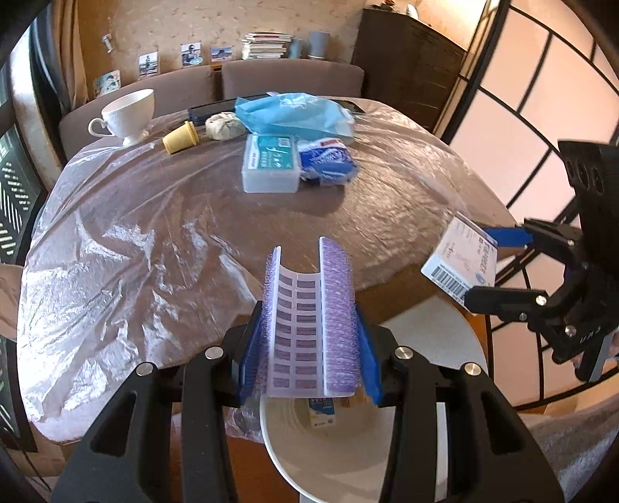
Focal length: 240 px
Operator: Give me the range from the camera to the point at column 253, row 212.
Robot: approximately 7.9 in
Operator: How far does the tabletop at column 135, row 240 lie from the point of view of this shot?
Robot: approximately 6.5 in
Operator: Determine the distance from the tabletop at column 135, row 240 to the point at column 342, row 76.
Robot: approximately 61.0 in
Operator: Would you say the point at column 342, row 76 or the point at column 102, row 246 is farther from the camera?
Robot: the point at column 342, row 76
Operator: Pick the farther one: the point at column 395, row 214 or the point at column 415, row 180.
Robot: the point at column 415, row 180
